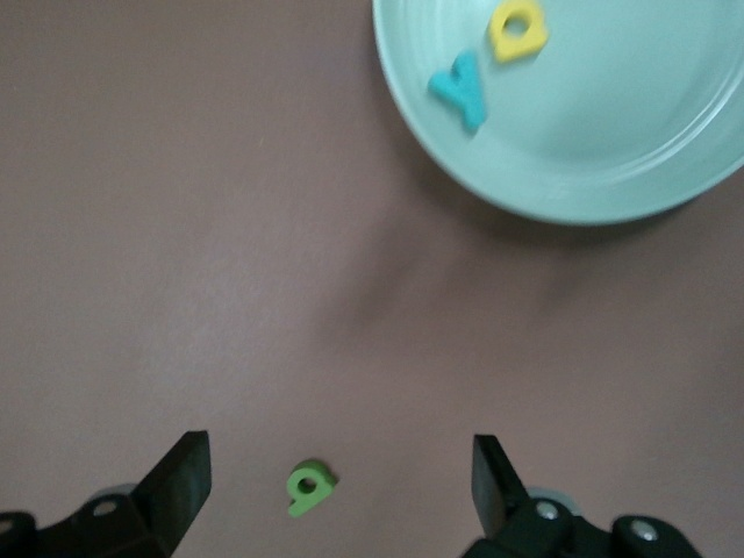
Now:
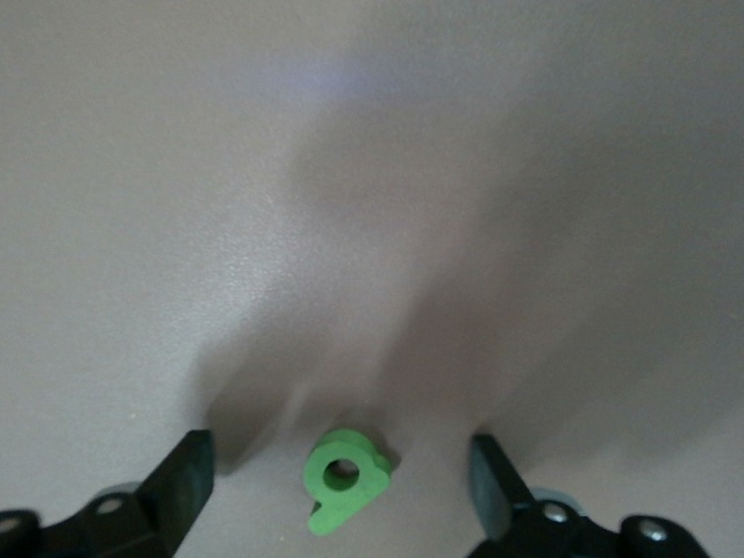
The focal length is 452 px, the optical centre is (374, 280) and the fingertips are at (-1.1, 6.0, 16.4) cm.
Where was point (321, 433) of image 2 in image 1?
[298, 461]
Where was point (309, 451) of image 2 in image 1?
[290, 472]
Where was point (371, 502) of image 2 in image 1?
[323, 500]
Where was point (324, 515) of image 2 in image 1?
[297, 506]
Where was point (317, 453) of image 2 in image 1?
[295, 474]
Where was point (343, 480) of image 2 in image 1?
[308, 488]
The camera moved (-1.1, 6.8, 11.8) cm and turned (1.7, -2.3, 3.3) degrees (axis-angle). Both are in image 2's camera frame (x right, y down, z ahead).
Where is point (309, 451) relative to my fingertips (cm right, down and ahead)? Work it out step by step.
Match in image 1: (290, 472)
Lens distortion: small
Corrected for the turn = (290, 472) rotated by (-1.7, 2.3, -3.3) degrees = (319, 491)
Shift in y = 491 - 451 = 40 px
Pixels from centre = 491 - 280 = 211 px
Depth = (focal length × move down - pixels from centre × move ahead) / shift = (452 × 6.8 - 211 × 11.8) / 40 = (3073.6 - 2489.8) / 40 = 583.8 / 40 = 14.6 cm
Right of the camera = (x - centre x) × depth / focal length = (309 - 374) × 14.6 / 452 = -2.1 cm
Down from the camera = (y - centre y) × depth / focal length = (451 - 280) × 14.6 / 452 = 5.5 cm
Offset = (right, down, depth) - fingertips = (-2.1, 5.5, 14.6) - (-1.1, 6.0, 16.4) = (-1.0, -0.5, -1.8) cm
If I closed now, would that point be between the fingertips? yes
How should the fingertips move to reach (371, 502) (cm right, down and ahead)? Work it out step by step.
Match in image 1: (323, 500)
Lens distortion: small
Corrected for the turn = (323, 500) rotated by (-1.7, 2.3, -3.3) degrees = (354, 518)
Shift in x = 354 - 371 = -17 px
Pixels from centre = 354 - 374 = -20 px
Depth = (focal length × move right - pixels from centre × move ahead) / shift = (452 × (-1.1) - (-20) × 11.8) / (-17) = (-497.2 - (-236)) / (-17) = -261.2 / (-17) = 15.4 cm
Right of the camera = (x - centre x) × depth / focal length = (371 - 374) × 15.4 / 452 = -0.1 cm
Down from the camera = (y - centre y) × depth / focal length = (502 - 280) × 15.4 / 452 = 7.6 cm
Offset = (right, down, depth) - fingertips = (-0.1, 7.6, 15.4) - (-1.1, 6.0, 16.4) = (1.0, 1.6, -1.0) cm
If I closed now, would that point be between the fingertips? maybe
